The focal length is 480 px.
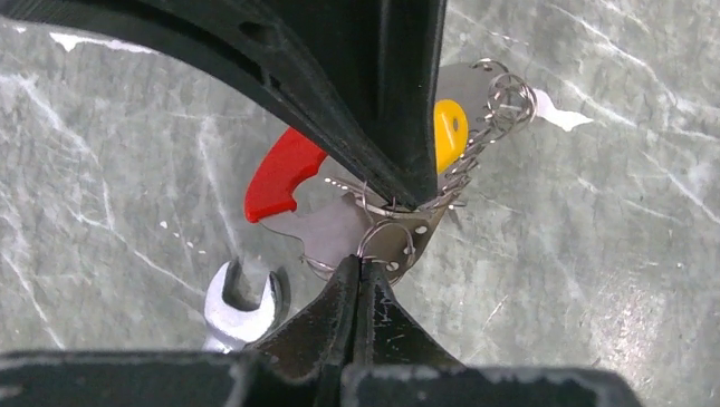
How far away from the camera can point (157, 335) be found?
0.283m

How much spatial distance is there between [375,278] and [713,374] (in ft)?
0.642

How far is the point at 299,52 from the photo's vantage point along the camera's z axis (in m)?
0.110

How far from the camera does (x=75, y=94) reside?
308mm

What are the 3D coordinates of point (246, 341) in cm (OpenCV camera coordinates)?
(-6.1, 7.4, 26.1)

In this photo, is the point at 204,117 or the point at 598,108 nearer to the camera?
the point at 598,108

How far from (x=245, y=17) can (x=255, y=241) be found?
0.608 feet

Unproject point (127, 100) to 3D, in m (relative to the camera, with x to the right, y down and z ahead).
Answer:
(-0.140, -0.062, 0.299)

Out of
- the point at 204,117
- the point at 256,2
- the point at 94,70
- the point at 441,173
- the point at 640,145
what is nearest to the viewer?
the point at 256,2

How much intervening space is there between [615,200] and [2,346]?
36.9cm

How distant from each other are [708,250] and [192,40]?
0.237m

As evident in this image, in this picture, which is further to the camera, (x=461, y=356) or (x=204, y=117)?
(x=204, y=117)

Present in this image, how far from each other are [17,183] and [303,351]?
0.316 meters

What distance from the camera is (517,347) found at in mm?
235

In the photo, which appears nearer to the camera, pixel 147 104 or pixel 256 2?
pixel 256 2

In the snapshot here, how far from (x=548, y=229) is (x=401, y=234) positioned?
0.107 meters

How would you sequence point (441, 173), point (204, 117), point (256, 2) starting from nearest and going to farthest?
point (256, 2), point (441, 173), point (204, 117)

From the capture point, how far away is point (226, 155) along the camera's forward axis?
28.1 centimetres

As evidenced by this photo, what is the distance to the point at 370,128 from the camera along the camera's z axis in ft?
0.445

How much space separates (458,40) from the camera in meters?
0.253

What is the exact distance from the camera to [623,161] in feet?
0.754

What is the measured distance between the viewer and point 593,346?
0.227m

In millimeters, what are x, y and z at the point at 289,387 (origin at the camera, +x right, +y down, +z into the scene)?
(-6, 16, 41)
